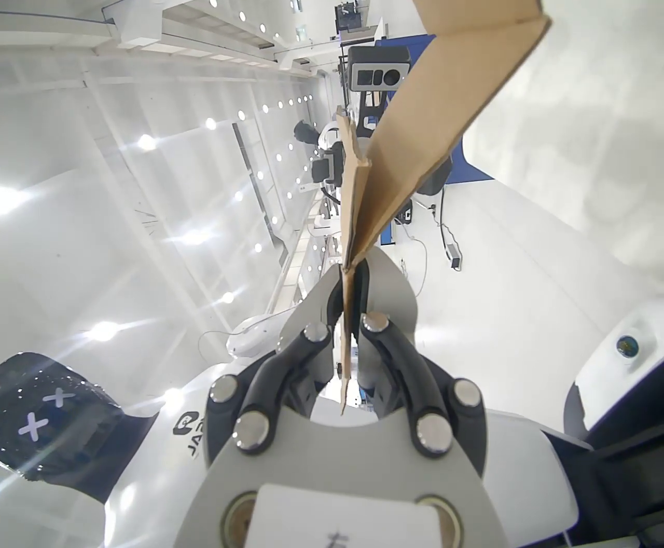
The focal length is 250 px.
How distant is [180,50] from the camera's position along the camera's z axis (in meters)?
3.92

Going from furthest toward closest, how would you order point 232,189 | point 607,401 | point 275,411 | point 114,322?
1. point 232,189
2. point 114,322
3. point 607,401
4. point 275,411

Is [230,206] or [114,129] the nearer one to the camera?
[114,129]

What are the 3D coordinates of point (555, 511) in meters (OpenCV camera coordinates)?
(0.286, 0.336, 0.289)

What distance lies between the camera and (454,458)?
52mm

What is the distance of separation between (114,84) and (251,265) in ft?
12.29

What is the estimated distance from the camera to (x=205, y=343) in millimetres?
4232

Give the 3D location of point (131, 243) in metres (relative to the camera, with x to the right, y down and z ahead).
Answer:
(-2.887, -0.241, 3.266)

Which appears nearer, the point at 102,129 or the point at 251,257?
the point at 102,129

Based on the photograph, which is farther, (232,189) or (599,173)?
(232,189)

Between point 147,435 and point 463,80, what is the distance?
1.622 feet

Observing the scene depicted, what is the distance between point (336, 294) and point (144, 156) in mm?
4760

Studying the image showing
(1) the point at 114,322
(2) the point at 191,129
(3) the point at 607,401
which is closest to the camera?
(3) the point at 607,401

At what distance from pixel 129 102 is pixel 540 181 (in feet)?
16.38

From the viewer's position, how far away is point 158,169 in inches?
146.42

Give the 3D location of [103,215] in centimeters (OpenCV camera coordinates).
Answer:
(-303.6, -57.5, 296.4)

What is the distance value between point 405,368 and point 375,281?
0.123ft

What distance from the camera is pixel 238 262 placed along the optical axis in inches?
205.39

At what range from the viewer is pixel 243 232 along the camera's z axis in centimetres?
545.4

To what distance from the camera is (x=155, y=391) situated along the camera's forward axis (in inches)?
131.73

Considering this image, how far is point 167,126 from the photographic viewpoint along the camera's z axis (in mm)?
3890

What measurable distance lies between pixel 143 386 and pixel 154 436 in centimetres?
409.6

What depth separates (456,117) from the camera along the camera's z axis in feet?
0.22
